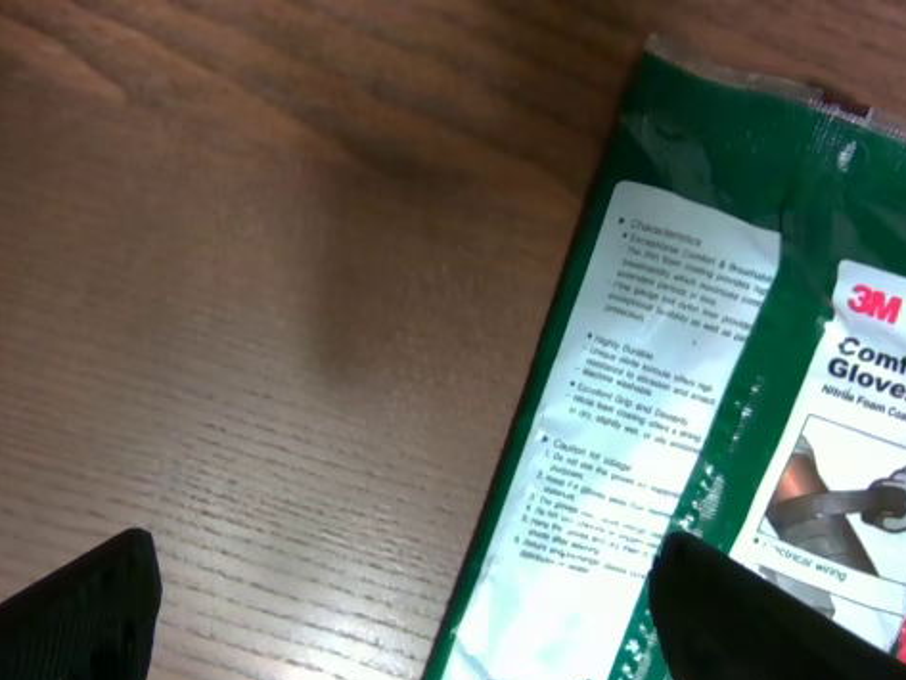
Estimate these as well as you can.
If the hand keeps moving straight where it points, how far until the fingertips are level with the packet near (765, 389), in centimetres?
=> 8.5
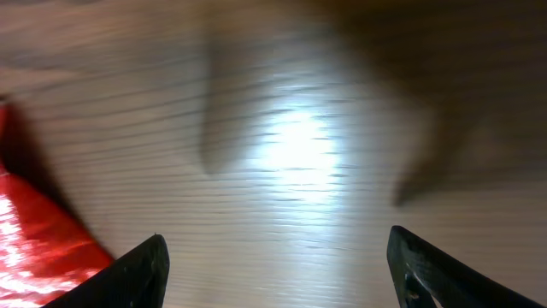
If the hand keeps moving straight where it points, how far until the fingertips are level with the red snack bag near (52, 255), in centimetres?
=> 3.3
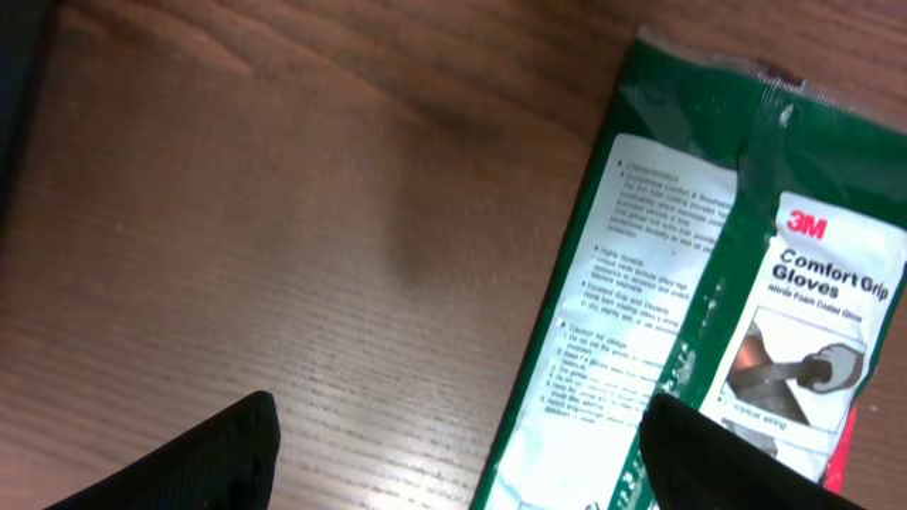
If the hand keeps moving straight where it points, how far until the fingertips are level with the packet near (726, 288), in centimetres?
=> 8.6
